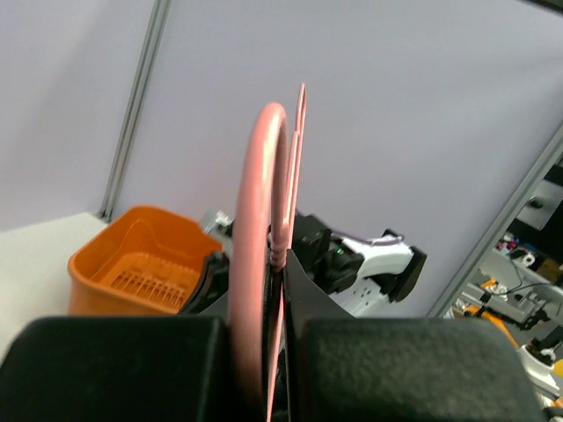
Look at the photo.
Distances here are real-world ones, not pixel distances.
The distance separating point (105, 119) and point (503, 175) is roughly 103.7 cm.
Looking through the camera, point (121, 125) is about 103.3 cm away.
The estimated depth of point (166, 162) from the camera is 104.3 cm.
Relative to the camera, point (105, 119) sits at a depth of 96.1 cm.
